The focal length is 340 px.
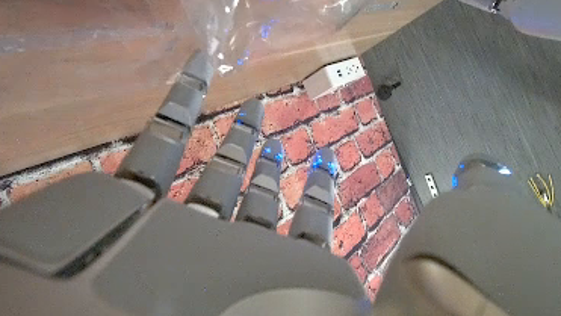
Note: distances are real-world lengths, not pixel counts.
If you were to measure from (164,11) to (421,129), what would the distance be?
197.2 centimetres

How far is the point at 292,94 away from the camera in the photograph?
2.376ft

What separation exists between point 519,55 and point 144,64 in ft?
6.656

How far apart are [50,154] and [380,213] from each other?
69.6 centimetres

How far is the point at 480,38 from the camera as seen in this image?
5.815 feet

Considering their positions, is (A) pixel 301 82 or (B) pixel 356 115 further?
(B) pixel 356 115

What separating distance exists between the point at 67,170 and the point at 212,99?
0.203 m

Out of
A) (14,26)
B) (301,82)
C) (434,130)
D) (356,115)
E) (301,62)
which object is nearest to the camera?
(14,26)

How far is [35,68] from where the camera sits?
0.207 metres

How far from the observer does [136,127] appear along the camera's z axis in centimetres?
45.1

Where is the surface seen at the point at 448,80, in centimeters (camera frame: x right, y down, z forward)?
(94.7, -40.4, 186.2)

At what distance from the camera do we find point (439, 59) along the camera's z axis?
1864 mm

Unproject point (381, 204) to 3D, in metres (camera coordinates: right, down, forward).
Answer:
(0.258, 0.108, 0.854)

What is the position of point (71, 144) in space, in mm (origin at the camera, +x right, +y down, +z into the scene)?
(-235, -15, 383)

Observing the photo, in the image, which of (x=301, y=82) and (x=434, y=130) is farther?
(x=434, y=130)

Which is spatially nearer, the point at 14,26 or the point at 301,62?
the point at 14,26

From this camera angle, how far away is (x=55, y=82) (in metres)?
0.234

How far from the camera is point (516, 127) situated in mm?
1764

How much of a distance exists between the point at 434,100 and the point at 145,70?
1919 mm

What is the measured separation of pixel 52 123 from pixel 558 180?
217.6cm

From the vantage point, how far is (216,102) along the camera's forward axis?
0.531 m

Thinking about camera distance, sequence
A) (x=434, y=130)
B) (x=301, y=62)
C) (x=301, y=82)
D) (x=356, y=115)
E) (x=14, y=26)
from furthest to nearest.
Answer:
(x=434, y=130)
(x=356, y=115)
(x=301, y=82)
(x=301, y=62)
(x=14, y=26)

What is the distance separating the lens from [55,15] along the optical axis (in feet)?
0.557
